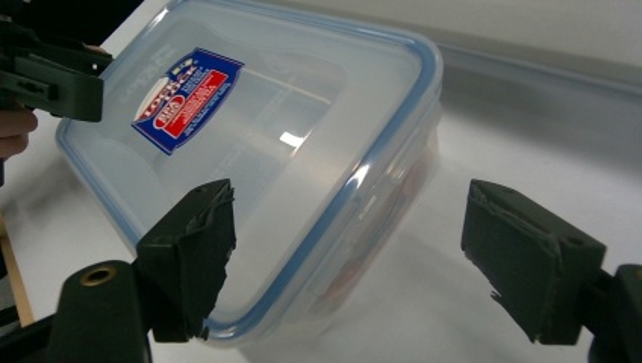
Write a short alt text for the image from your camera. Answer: Dark gripper fingers near a clear plastic box with a blue-rimmed lid.
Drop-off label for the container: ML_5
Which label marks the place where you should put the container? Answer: The container should go to the place labelled ML_5.
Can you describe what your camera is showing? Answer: A clear plastic container with a blue-edged lid and a blue and red sticker sits on a pale surface, with dark gripper fingers in the foreground and another dark gripper-like device at the left.
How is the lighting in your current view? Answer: Fairly dim, with soft shadows
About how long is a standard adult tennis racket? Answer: About 69 cm (27 inches)
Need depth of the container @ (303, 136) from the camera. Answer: 0.116m
